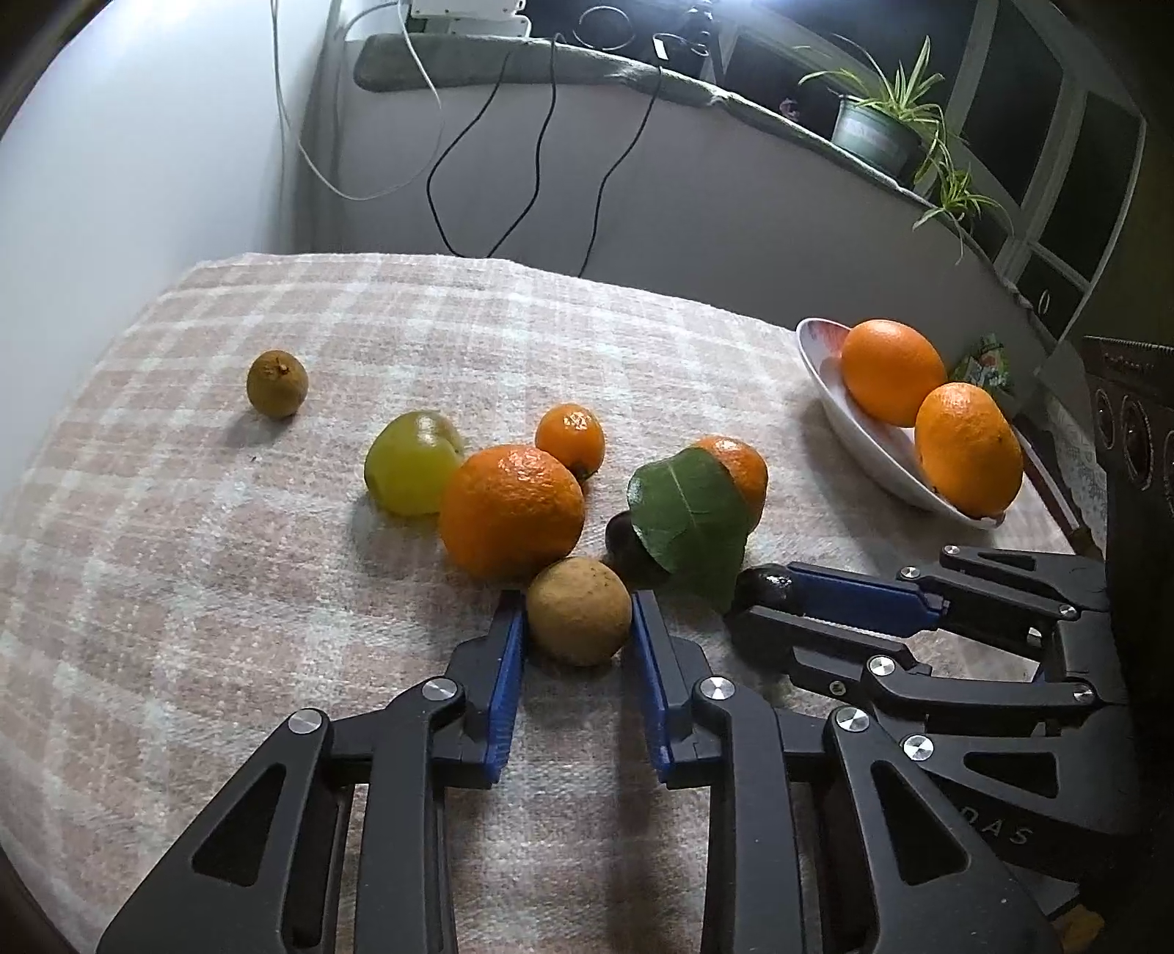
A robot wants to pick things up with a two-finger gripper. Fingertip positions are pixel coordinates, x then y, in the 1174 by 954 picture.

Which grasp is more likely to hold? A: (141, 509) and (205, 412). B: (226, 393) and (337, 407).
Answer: B

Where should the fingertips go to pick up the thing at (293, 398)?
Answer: [[225, 416], [335, 379]]

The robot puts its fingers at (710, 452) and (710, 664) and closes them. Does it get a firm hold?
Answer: Yes

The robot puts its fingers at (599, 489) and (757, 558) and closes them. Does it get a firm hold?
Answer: Yes

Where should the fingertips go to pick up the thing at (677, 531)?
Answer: [[600, 471], [754, 575]]

